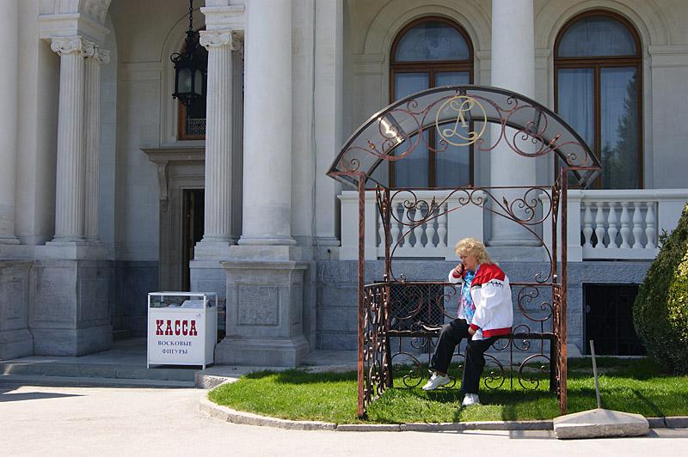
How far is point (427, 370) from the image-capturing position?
11.7 m

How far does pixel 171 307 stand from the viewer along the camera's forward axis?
43.2ft

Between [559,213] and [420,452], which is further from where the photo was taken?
[559,213]

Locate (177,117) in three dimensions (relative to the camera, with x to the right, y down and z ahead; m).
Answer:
(-3.50, -2.34, 18.56)

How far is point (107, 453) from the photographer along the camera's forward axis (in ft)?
25.5

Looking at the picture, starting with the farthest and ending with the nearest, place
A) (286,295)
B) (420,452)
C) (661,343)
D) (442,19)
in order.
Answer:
(442,19)
(286,295)
(661,343)
(420,452)

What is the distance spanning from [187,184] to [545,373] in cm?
978

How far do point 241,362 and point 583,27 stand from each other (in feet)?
30.7

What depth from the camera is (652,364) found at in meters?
11.5

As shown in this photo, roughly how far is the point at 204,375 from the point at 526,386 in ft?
15.2

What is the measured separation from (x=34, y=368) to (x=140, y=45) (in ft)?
26.0

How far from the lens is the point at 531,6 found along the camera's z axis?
13680 millimetres

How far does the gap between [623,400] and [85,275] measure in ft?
31.1

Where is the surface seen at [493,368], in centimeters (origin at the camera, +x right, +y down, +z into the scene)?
(201, 188, 1188)

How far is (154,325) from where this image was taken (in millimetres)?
13188

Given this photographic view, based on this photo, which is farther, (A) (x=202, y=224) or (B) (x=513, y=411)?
(A) (x=202, y=224)

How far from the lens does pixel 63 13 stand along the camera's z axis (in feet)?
49.9

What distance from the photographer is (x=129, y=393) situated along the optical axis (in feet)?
39.2

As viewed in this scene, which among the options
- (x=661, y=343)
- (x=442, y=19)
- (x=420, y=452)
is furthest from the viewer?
(x=442, y=19)

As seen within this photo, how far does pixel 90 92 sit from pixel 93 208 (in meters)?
2.07

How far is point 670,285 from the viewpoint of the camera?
1033cm

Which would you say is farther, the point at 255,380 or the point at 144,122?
the point at 144,122

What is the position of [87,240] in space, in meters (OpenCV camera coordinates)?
(-4.48, 0.22, 15.40)
